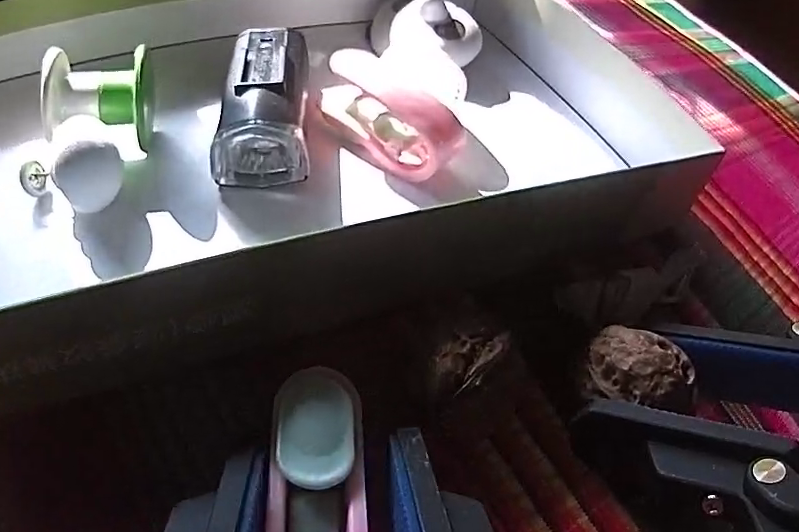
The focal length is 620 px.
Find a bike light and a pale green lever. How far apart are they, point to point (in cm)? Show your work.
Bike light: at (261, 116), depth ≈ 16.5 cm
Pale green lever: at (318, 501), depth ≈ 10.4 cm
Difference in the image plane ≈ 8.7 cm
Depth difference = 16.5 - 10.4 = 6.1 cm
Total distance = √(difference in the image plane² + depth difference²) = √(8.7² + 6.1²) = 10.6 cm
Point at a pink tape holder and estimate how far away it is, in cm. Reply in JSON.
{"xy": [391, 121], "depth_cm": 17.5}
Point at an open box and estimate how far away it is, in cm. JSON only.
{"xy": [166, 351], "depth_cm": 12.8}
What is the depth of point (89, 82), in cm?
16.3
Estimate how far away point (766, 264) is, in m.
0.19
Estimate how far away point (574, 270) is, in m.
0.17
